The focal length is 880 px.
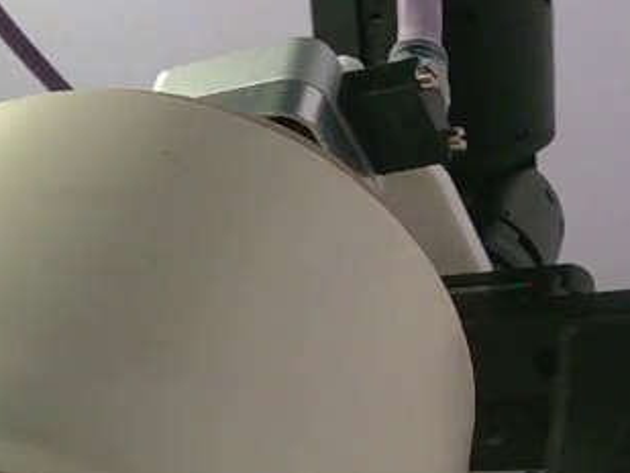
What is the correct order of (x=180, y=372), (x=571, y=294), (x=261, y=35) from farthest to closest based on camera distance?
(x=261, y=35) > (x=571, y=294) > (x=180, y=372)

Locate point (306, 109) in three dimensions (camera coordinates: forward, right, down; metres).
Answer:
(0.165, -0.001, -0.023)

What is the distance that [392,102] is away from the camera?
17.5 centimetres

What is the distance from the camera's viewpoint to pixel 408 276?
0.353 feet

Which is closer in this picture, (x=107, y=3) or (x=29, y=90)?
(x=107, y=3)

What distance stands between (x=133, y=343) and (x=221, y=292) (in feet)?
0.04

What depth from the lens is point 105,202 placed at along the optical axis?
92mm

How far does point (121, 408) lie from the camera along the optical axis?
0.07 meters

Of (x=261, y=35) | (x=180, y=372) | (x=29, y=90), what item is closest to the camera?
(x=180, y=372)

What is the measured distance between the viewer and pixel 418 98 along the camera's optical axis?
0.17 m

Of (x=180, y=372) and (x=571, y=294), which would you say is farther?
(x=571, y=294)

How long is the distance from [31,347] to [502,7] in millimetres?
188

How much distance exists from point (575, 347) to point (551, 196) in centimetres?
12.4

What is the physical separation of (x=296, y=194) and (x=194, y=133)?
1.4 centimetres

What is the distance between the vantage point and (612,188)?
78.5cm

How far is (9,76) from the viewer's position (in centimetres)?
83.6

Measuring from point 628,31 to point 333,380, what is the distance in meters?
0.72

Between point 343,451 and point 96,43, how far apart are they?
2.496ft

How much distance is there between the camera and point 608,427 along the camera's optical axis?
156 mm

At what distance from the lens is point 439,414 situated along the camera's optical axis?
0.10 meters

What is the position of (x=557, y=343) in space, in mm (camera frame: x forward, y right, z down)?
(179, 51, 22)

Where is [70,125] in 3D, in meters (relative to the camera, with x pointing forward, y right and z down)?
(0.102, -0.027, -0.012)

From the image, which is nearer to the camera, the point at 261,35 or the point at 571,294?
the point at 571,294
